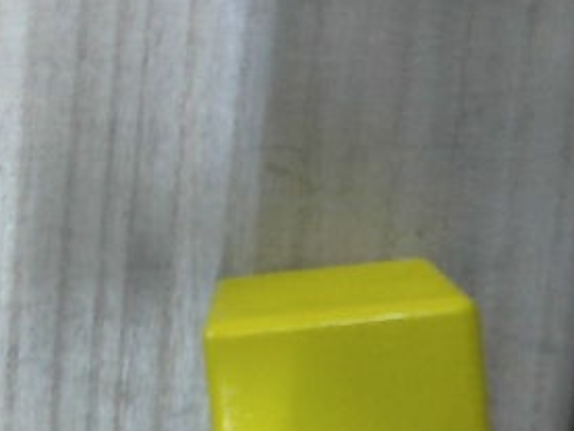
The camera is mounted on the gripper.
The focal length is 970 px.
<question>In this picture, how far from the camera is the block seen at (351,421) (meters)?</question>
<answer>The depth is 0.173 meters.</answer>
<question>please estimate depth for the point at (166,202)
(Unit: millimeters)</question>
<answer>218 millimeters.</answer>
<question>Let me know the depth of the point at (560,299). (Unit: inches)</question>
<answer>It's 8.8 inches away.</answer>
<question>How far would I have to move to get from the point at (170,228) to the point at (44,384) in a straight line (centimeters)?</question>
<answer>roughly 4.6 centimeters</answer>
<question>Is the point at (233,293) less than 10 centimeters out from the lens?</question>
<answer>Nope</answer>
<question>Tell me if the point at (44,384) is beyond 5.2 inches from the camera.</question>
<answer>Yep</answer>
